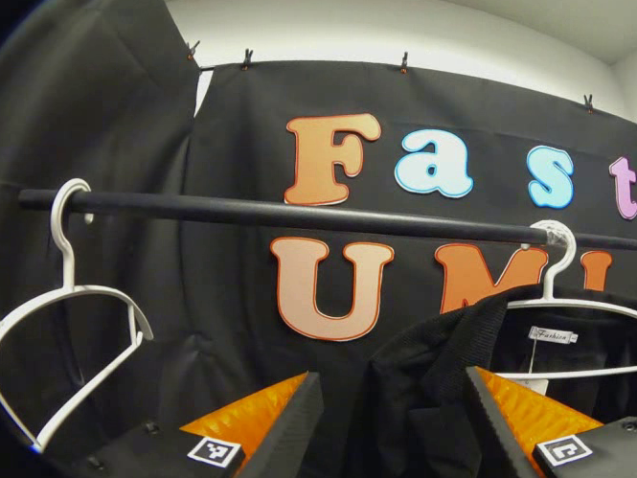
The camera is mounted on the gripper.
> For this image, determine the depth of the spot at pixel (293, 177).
about 0.857 m
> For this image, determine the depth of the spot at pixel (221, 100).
about 0.934 m
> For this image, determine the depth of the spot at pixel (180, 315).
about 0.775 m
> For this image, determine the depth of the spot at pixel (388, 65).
about 0.955 m
